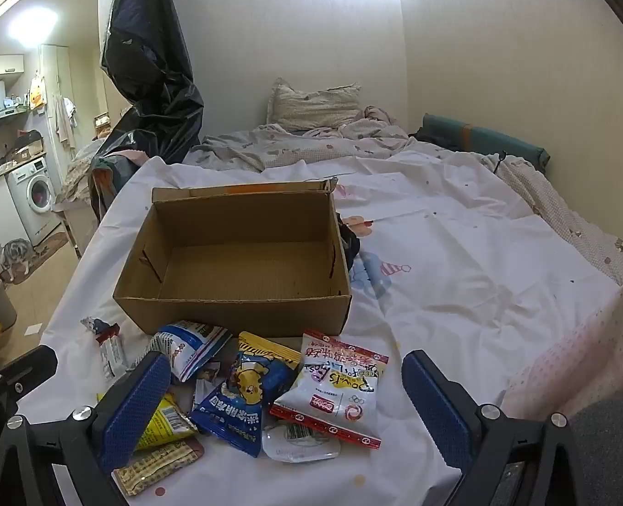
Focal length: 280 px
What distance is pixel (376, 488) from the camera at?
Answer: 175mm.
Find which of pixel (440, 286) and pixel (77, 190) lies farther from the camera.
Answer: Pixel (77, 190).
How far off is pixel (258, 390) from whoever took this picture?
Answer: 232mm.
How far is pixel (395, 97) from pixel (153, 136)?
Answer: 1643mm.
